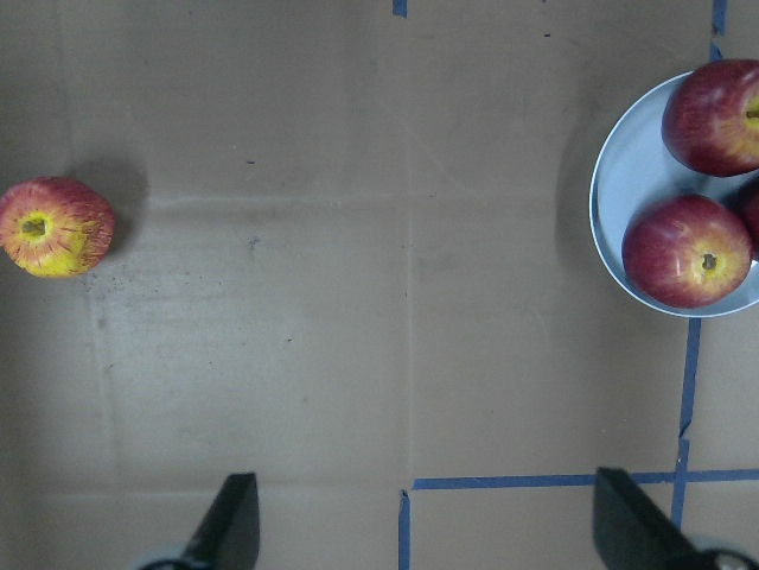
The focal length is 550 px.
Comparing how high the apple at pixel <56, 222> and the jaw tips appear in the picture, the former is higher.
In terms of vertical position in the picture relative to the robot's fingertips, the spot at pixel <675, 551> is further down.
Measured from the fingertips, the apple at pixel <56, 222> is 322 mm away.
